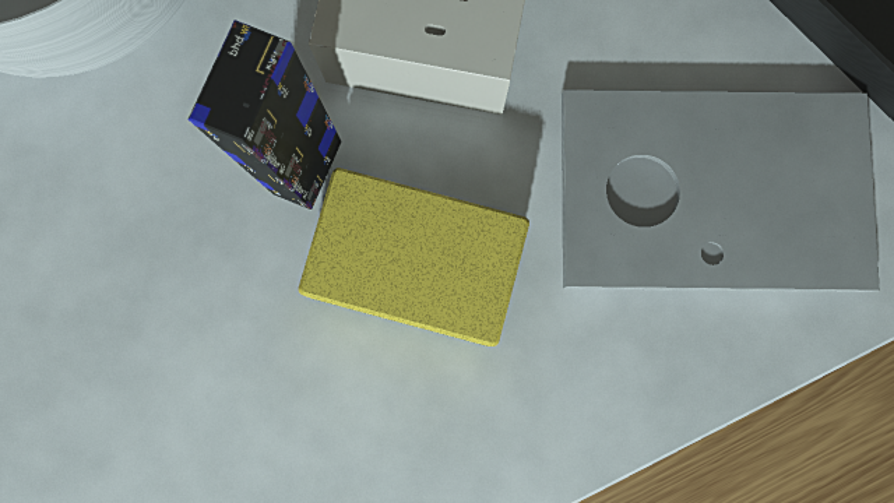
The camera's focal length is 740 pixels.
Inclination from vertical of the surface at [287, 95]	0°
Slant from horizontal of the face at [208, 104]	0°
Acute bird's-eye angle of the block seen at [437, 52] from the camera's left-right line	11°
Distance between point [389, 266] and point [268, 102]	5 inches
